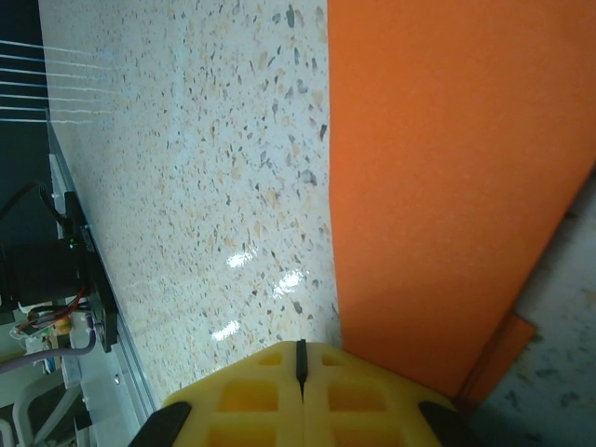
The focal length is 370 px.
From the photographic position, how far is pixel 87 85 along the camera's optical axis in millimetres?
289

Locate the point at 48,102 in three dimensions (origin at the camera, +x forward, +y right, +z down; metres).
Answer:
(0.517, -0.359, -0.178)

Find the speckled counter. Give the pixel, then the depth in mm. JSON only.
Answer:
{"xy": [205, 168], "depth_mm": 137}

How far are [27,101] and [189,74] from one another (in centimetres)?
55.5

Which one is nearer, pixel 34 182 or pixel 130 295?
pixel 130 295

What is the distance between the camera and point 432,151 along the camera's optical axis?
60 mm

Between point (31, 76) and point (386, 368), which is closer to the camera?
point (386, 368)

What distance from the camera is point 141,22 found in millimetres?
170

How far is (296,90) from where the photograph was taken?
89 millimetres

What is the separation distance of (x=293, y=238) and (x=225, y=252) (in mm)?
43

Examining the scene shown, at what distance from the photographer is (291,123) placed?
0.09 metres

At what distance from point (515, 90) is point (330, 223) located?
4.7 centimetres

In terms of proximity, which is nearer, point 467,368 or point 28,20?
point 467,368

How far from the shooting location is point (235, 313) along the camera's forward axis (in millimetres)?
135

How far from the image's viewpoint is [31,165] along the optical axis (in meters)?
0.59

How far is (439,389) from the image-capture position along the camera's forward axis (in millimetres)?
67

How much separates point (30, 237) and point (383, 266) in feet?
2.51

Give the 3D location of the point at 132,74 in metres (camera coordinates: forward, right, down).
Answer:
(0.191, -0.088, -0.081)

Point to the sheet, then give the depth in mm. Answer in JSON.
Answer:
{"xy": [447, 186], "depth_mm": 59}
